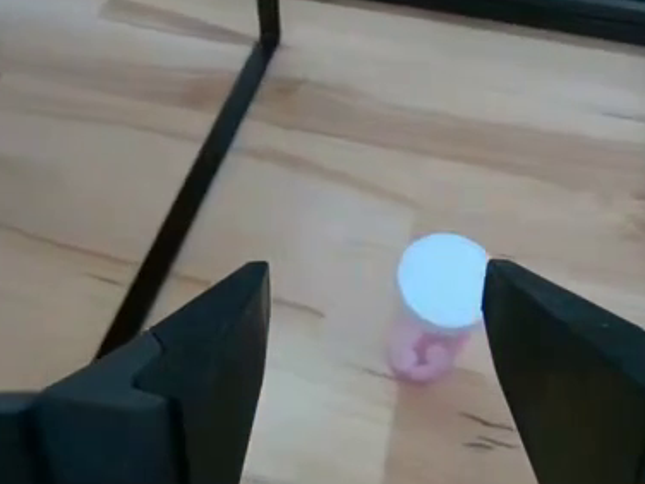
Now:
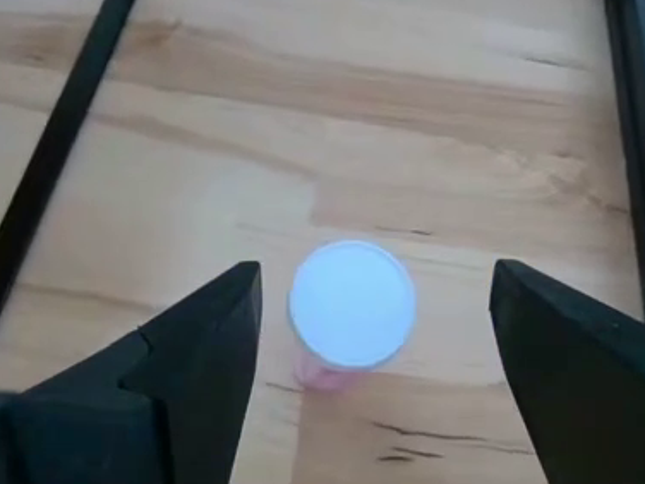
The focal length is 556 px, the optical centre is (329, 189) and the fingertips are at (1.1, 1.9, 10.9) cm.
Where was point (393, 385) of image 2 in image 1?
[478, 382]
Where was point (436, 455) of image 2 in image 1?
[514, 446]
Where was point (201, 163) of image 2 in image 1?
[318, 189]
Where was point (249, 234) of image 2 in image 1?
[356, 249]
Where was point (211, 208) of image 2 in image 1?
[326, 226]
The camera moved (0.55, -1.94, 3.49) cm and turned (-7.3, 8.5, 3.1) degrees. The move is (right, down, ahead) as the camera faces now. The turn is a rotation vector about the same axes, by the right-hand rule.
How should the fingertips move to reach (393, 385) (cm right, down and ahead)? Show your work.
Same point in image 1: (478, 382)
Lens distortion: small
Corrected for the turn = (478, 382) rotated by (7.3, -8.5, -3.1) degrees = (396, 296)
Parallax in y = 296 - 385 = -89 px
Pixels from centre = 296 - 189 = 107 px
Depth = (focal length * move down - pixels from centre * move ahead) / parallax = (556 * (-1.94) - 107 * 3.49) / (-89) = (-1078.64 - 373.43) / (-89) = -1452.07 / (-89) = 16.3 cm
Right of the camera = (x - centre x) * depth / focal length = (393 - 329) * 16.3 / 556 = 1.9 cm
Down from the camera = (y - centre y) * depth / focal length = (385 - 189) * 16.3 / 556 = 5.7 cm
Offset = (right, down, depth) - fingertips = (1.9, 5.7, 16.3) - (1.1, 1.9, 10.9) = (0.8, 3.8, 5.4) cm
If I closed now, would that point be between the fingertips? no
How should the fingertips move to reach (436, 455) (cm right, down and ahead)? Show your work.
Same point in image 1: (514, 446)
Lens distortion: small
Corrected for the turn = (514, 446) rotated by (7.3, -8.5, -3.1) degrees = (430, 349)
Parallax in y = 349 - 455 = -106 px
Pixels from centre = 349 - 189 = 160 px
Depth = (focal length * move down - pixels from centre * move ahead) / parallax = (556 * (-1.94) - 160 * 3.49) / (-106) = (-1078.64 - 558.4) / (-106) = -1637.04 / (-106) = 15.4 cm
Right of the camera = (x - centre x) * depth / focal length = (436 - 329) * 15.4 / 556 = 3.0 cm
Down from the camera = (y - centre y) * depth / focal length = (455 - 189) * 15.4 / 556 = 7.4 cm
Offset = (right, down, depth) - fingertips = (3.0, 7.4, 15.4) - (1.1, 1.9, 10.9) = (1.9, 5.5, 4.5) cm
If I closed now, would that point be between the fingertips? no
